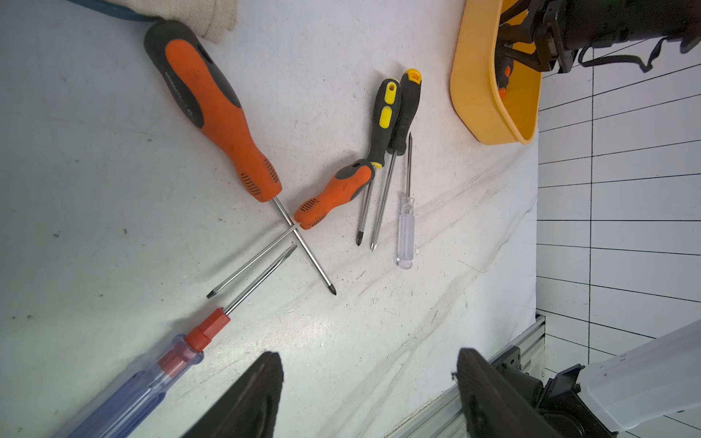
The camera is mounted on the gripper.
Prompt: point column 218, row 42 vs point column 632, row 367, which is further away
Tell me briefly.
Response: Point column 632, row 367, by depth.

Prompt: point column 427, row 280 vs point column 381, row 187, which is further away
Tell me briefly.
Response: Point column 427, row 280, by depth.

Prompt: point column 648, row 416 vs point column 521, row 92, which is further away
Tell me briefly.
Response: Point column 521, row 92, by depth.

Prompt: What's the distance from my viewpoint to point column 75, row 16? I need it in centimeters. Tell me briefly.
Response: 12.1 centimeters or so.

Prompt: Let me check the distance from point column 648, row 416 to point column 381, row 187. I need it in centimeters. Tell me briefly.
Response: Looks like 38.8 centimeters.

Prompt: What is the true 3D distance from point column 521, row 92 to point column 427, row 280? I need it in centimeters. Tell me briefly.
Response: They're about 33.7 centimeters apart.

Prompt: Point column 75, row 16 is how far from point column 632, row 367? I need it in centimeters. Tell me briefly.
Response: My estimate is 55.4 centimeters.

